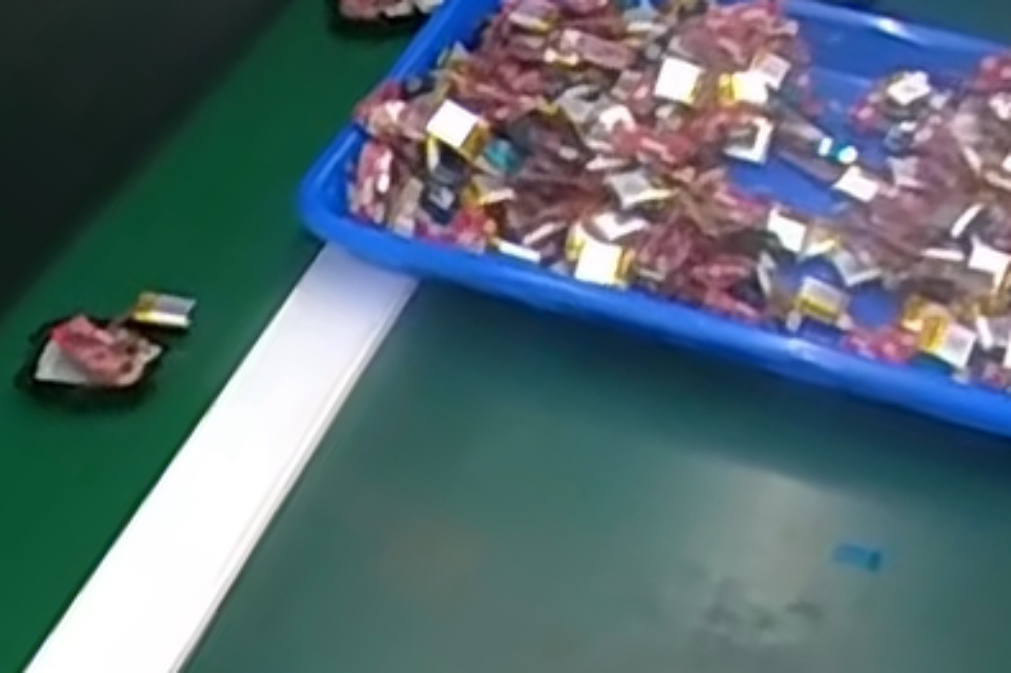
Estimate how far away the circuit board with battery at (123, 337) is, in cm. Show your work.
Endpoints: (25, 373), (192, 321)
Physical span ≈ 6.4 cm
Span in pixels = √((192 − 25)² + (373 − 321)²) = 175 px
Focal length ≈ 1640 px
Depth = focal length × physical span ÷ span in pixels = 1640 × 6.4 ÷ 175 = 60.0 cm
